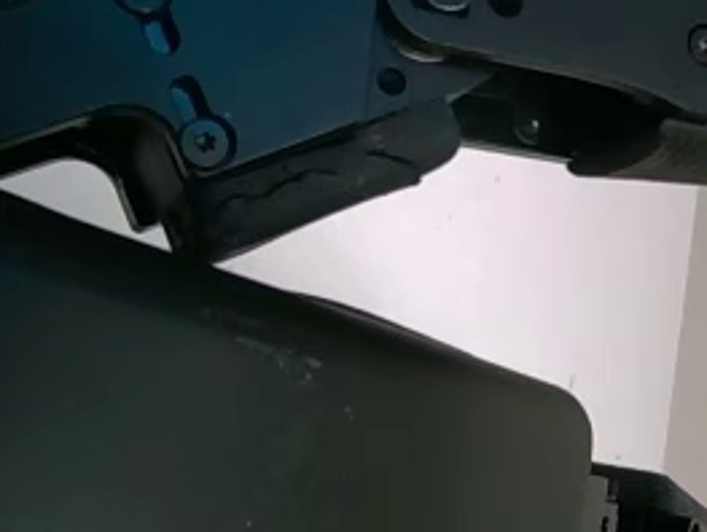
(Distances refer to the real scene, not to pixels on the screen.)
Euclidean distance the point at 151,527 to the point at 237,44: 3.5 cm
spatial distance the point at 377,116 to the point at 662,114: 2.7 cm
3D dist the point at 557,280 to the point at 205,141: 38.5 cm
